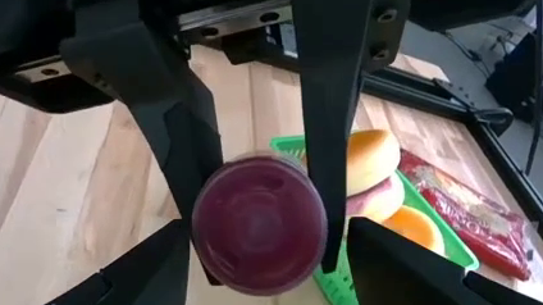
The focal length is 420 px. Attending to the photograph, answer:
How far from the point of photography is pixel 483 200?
0.48m

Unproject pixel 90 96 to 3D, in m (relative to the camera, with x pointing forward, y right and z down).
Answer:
(0.165, -0.074, -0.023)

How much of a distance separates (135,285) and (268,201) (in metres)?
0.04

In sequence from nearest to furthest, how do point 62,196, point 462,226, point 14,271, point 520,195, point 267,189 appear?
point 267,189 < point 14,271 < point 62,196 < point 462,226 < point 520,195

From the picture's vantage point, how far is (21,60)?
0.431 feet

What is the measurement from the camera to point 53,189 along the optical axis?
28.7 cm

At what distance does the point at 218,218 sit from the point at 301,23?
0.06 m

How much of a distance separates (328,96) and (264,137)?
12.54 inches

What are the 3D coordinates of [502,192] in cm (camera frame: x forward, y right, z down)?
(54.2, 28.8, 5.1)

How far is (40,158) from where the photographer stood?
302 mm

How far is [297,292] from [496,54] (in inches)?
169.55

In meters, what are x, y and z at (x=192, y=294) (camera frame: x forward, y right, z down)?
(0.274, -0.053, 0.095)

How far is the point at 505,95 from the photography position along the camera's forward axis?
3.29 metres

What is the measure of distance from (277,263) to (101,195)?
233 millimetres

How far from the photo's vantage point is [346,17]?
0.357 feet

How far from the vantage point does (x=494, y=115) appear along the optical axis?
640 millimetres

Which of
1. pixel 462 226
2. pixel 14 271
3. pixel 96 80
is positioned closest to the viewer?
pixel 96 80

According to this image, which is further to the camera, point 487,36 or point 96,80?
point 487,36

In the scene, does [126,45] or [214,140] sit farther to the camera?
[214,140]

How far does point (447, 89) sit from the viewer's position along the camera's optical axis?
66.8cm

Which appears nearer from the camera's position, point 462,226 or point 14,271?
point 14,271

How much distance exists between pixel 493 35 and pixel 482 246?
4.63 meters

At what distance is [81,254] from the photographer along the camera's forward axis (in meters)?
0.26
